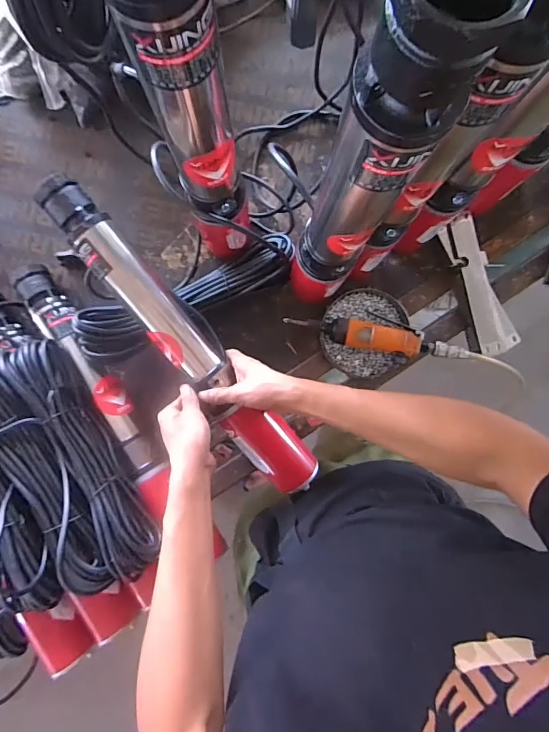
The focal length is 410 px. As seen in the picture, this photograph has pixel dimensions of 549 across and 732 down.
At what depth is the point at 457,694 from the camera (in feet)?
0.756

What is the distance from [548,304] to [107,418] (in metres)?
1.615

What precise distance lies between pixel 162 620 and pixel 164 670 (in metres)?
0.042

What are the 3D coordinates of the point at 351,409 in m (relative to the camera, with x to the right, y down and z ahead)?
(0.089, 0.050, 0.482)

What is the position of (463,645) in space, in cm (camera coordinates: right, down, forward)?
(11.4, 16.9, 25.1)

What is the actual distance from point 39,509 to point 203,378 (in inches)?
11.17

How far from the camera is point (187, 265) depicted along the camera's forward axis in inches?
27.07

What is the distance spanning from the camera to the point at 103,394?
2.012 ft

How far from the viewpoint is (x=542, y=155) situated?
52.1 centimetres

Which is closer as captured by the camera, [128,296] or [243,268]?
[128,296]

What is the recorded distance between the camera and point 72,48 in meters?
0.314

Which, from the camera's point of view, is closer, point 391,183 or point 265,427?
point 391,183

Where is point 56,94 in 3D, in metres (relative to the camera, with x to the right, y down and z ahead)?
(-0.341, -0.424, 0.648)

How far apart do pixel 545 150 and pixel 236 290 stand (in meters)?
0.437

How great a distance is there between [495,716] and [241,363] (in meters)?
0.430

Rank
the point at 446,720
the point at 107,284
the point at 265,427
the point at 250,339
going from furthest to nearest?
the point at 250,339 → the point at 265,427 → the point at 107,284 → the point at 446,720

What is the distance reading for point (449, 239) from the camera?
0.667 metres

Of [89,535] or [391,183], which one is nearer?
[391,183]

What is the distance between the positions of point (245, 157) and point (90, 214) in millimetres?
303

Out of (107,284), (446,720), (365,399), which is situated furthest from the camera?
(107,284)

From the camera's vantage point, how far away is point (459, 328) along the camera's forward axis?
2.274 feet

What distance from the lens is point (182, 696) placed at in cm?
38.3

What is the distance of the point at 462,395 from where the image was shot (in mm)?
1624
